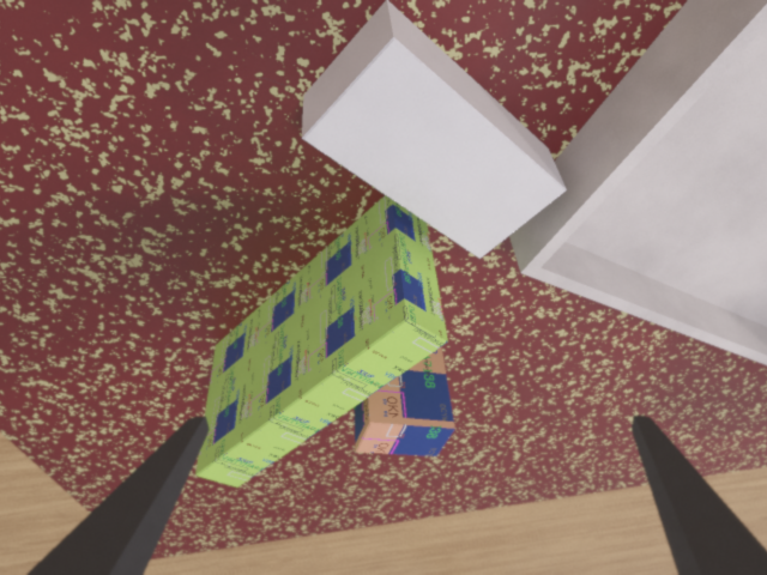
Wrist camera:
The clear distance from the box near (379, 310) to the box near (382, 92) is 16 mm.
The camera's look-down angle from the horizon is 44°.
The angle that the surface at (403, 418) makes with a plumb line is 1°.
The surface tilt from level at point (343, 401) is 0°.
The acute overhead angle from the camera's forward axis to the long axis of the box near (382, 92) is 45°.
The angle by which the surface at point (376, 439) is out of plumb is 90°.
